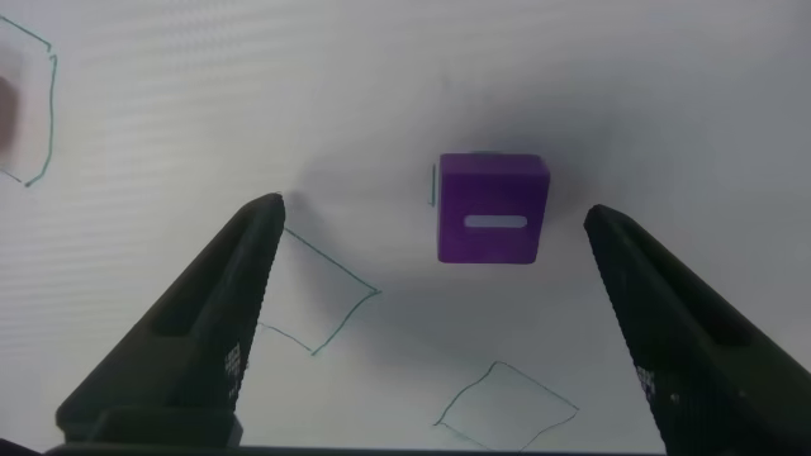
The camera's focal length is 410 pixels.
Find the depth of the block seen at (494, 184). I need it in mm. 113 mm from the camera.
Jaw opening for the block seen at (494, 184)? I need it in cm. 2.9 cm wide.
